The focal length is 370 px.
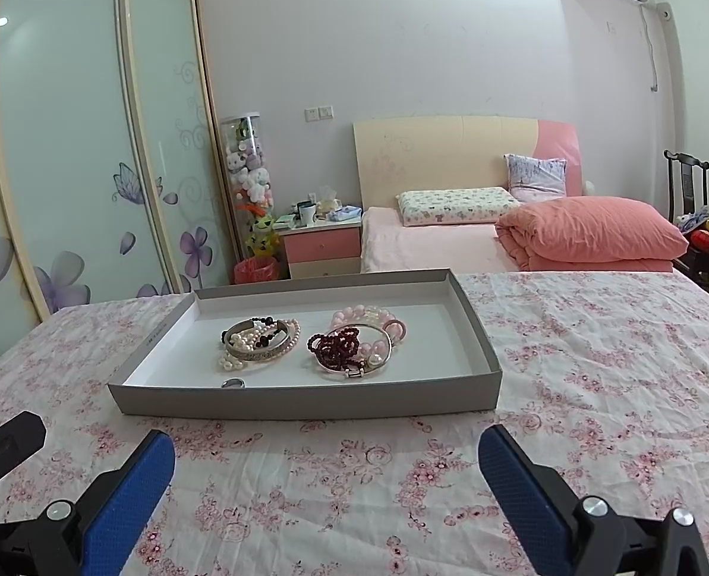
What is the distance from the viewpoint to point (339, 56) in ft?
6.300

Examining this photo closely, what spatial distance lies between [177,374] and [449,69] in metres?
2.280

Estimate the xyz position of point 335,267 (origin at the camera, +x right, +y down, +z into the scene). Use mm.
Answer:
(-107, -118, 2075)

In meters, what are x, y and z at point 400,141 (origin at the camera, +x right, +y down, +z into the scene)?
(0.280, -0.874, 2.060)

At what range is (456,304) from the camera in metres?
0.379

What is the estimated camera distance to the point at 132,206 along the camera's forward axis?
1322mm

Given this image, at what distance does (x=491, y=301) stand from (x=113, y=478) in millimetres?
404

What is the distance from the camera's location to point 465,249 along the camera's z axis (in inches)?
57.22

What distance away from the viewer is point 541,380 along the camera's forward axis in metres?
0.266

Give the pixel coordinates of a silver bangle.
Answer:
(263,345)

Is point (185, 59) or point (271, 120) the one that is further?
point (271, 120)

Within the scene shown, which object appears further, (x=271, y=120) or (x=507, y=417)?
(x=271, y=120)

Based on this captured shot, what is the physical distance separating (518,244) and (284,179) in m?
1.491

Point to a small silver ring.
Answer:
(233, 383)

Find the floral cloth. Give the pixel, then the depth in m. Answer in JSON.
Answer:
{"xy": [596, 368], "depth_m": 0.269}

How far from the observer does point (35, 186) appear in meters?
0.786

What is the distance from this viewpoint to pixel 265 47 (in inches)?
74.68

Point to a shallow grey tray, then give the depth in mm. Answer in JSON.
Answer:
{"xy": [305, 402], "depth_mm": 246}

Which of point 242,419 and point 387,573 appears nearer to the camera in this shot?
point 387,573

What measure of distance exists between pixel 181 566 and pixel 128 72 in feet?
5.821

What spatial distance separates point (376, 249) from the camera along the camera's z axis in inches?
61.54
